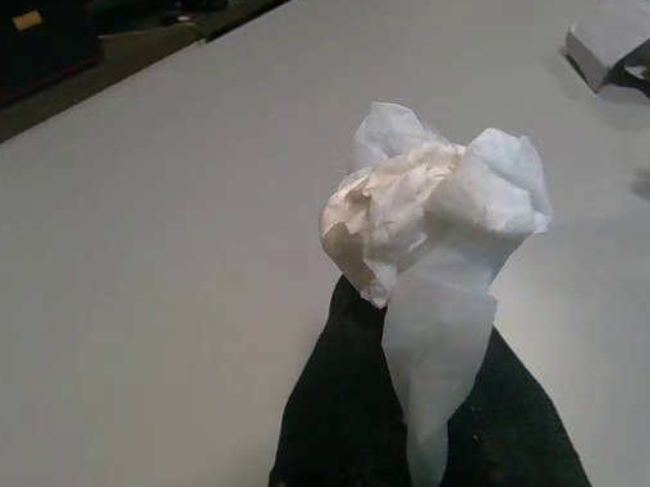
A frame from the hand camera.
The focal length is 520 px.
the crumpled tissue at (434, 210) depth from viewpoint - 7 cm
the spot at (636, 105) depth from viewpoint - 34 cm
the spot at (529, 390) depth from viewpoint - 7 cm
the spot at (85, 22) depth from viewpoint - 96 cm
